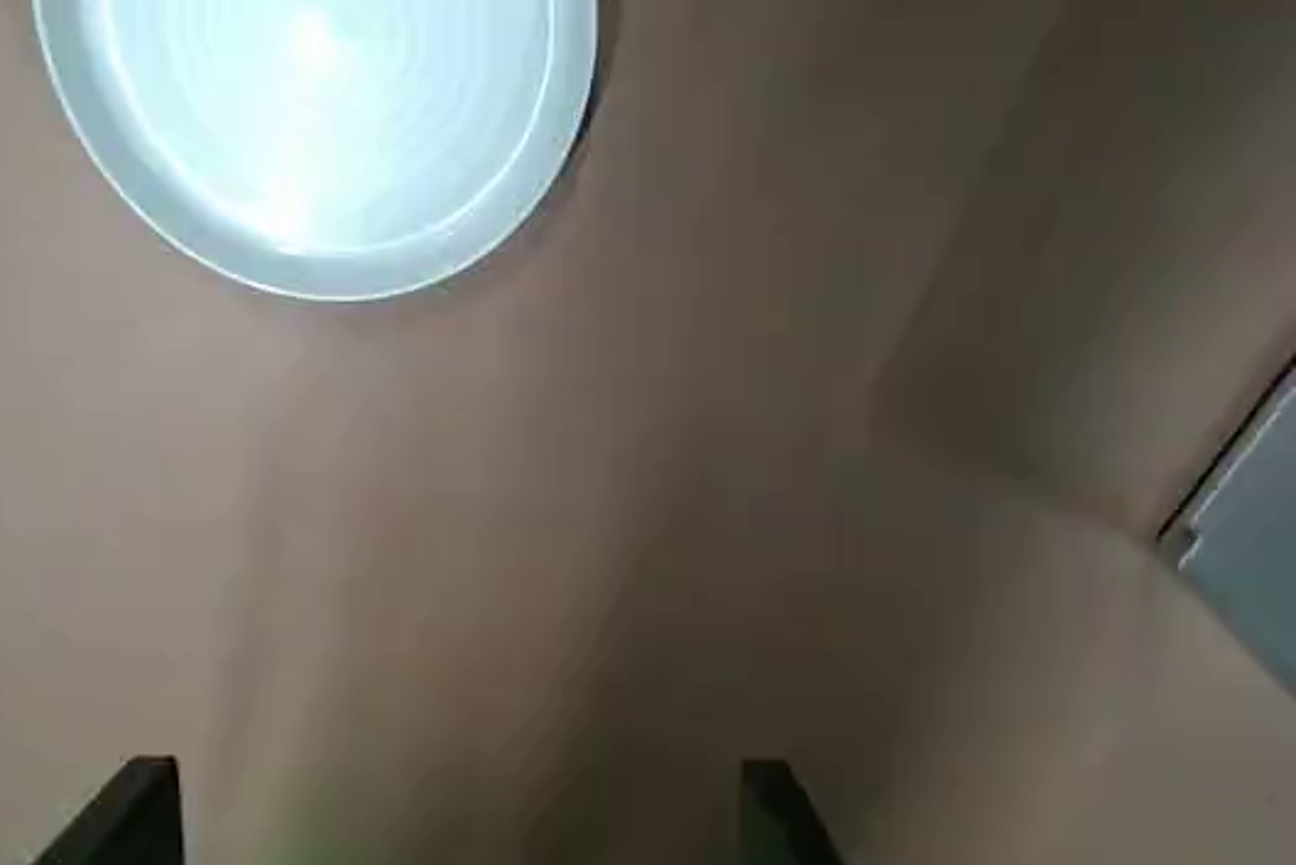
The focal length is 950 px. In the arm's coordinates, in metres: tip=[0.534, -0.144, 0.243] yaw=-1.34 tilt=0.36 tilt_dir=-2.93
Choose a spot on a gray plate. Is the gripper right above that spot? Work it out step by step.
Gray plate: at (317, 60)
Going straight down, the gripper lands at: (509, 303)
Offset right in the image: about -0.065 m
Offset up in the image: about 0.089 m
Image right, in the arm's axes = (cos(yaw), sin(yaw)) = (cos(-1.34), sin(-1.34)) = (0.229, -0.973)
Image up, in the arm's axes = (-sin(yaw), cos(yaw)) = (0.973, 0.229)
Move = offset right * image right + offset up * image up = -0.065 * (0.229, -0.973) + 0.089 * (0.973, 0.229) = (0.072, 0.084) m
New position = tip + move = (0.534, -0.144) + (0.072, 0.084) = (0.606, -0.060) m
Distance to move = sqrt(0.072^2 + 0.084^2) = 0.111 m
Lined up (within 0.02 m)? 0.111 >= 0.02, so no
